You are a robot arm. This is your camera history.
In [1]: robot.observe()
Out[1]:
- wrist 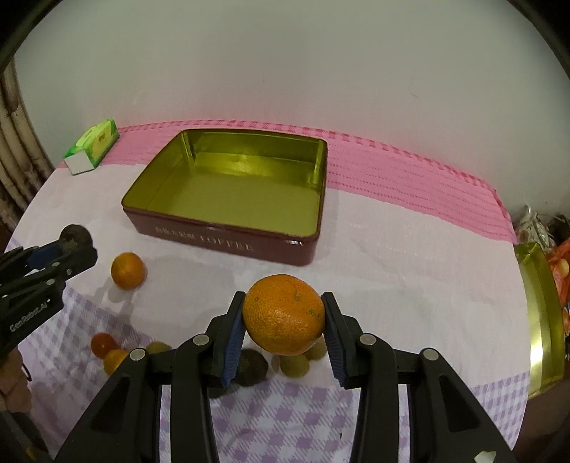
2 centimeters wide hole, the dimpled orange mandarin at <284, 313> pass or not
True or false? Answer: false
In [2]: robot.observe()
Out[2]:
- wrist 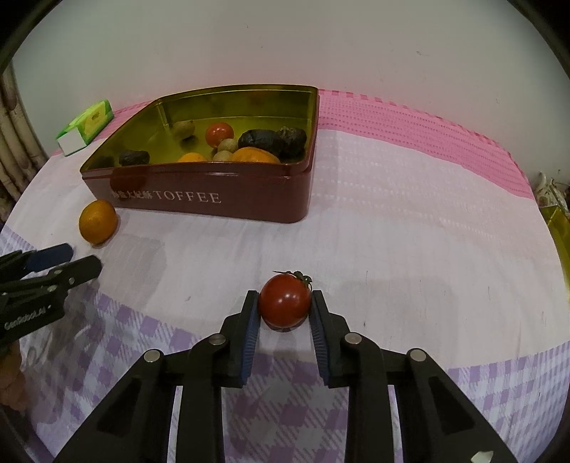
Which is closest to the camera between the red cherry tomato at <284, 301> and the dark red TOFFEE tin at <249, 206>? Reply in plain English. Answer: The red cherry tomato is closer to the camera.
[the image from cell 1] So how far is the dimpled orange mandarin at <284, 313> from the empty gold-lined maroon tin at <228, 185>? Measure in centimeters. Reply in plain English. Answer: 23.9 centimeters
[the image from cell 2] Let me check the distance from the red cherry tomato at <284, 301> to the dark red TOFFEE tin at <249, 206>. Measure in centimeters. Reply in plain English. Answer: ~7.4 centimeters
